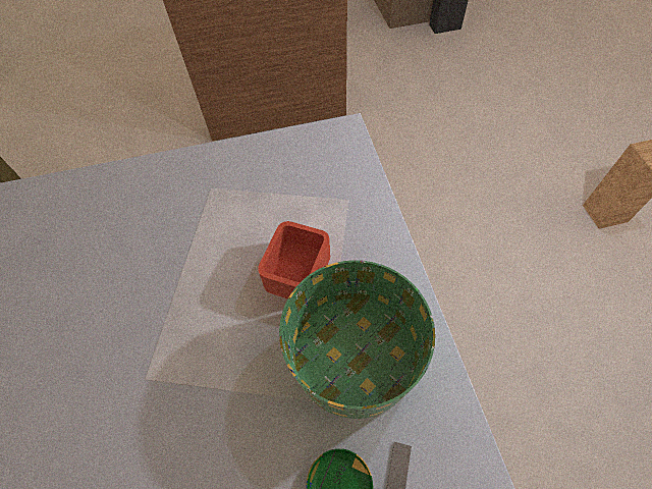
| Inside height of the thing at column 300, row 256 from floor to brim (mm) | 49 |
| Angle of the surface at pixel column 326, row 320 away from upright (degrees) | 90 |
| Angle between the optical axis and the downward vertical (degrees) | 32 |
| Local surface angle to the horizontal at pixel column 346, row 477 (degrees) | 0 |
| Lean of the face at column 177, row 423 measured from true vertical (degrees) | 90 |
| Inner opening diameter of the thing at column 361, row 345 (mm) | 195 |
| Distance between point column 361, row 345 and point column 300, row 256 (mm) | 184 |
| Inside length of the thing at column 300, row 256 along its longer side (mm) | 92 |
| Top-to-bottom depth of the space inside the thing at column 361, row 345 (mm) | 106 |
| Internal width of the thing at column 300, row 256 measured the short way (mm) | 73 |
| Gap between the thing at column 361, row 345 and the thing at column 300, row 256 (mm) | 13 |
